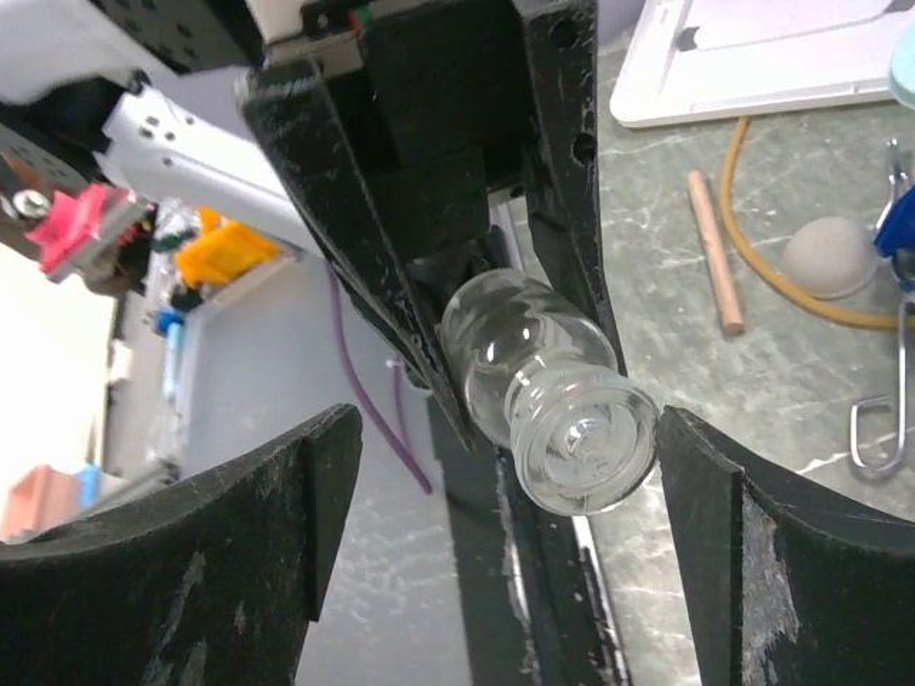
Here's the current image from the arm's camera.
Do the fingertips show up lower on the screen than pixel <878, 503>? no
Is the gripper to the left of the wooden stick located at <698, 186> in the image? yes
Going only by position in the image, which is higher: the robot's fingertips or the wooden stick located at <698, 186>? the wooden stick located at <698, 186>
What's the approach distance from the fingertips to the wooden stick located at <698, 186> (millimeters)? approx. 345 millimeters
